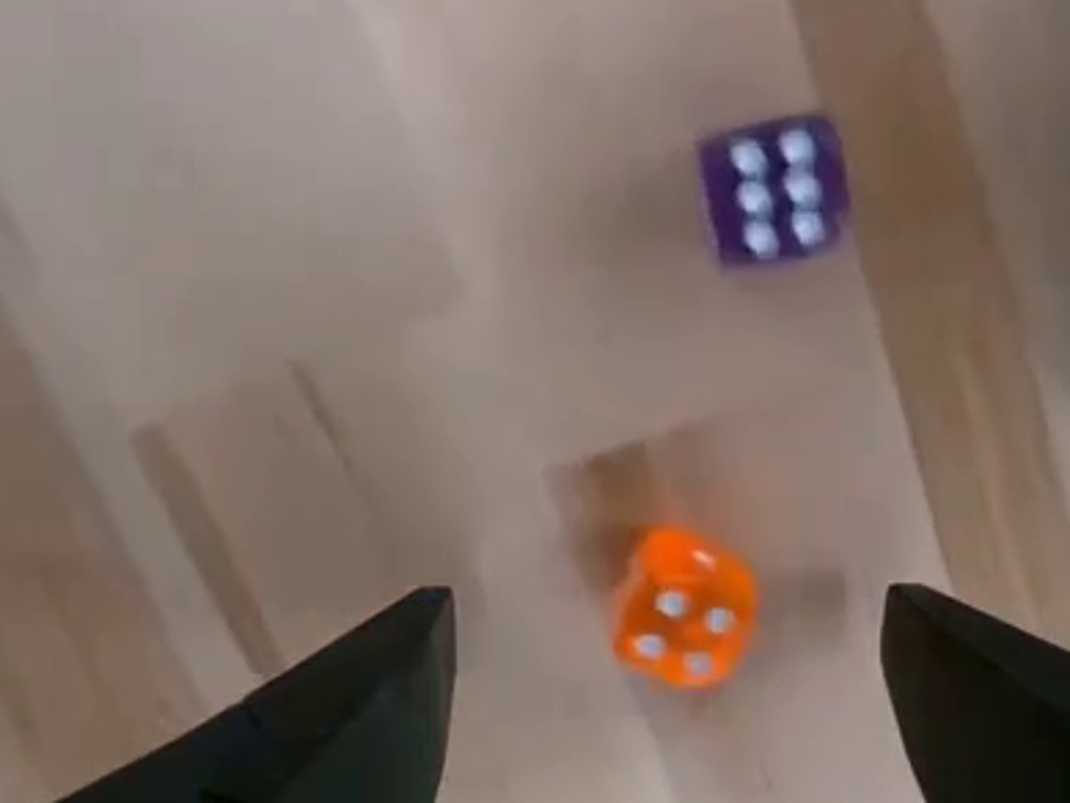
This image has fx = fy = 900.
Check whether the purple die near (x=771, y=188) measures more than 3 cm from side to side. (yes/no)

No.

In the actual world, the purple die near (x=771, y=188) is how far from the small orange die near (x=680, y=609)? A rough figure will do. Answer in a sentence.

Going straight from the purple die near (x=771, y=188) to the small orange die near (x=680, y=609) covers 5 cm.

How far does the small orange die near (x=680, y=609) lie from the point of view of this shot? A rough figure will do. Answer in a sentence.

In camera coordinates, the small orange die near (x=680, y=609) has a depth of 11 cm.

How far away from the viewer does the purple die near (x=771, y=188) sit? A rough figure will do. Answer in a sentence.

The camera sees the purple die near (x=771, y=188) at a depth of 10 cm.

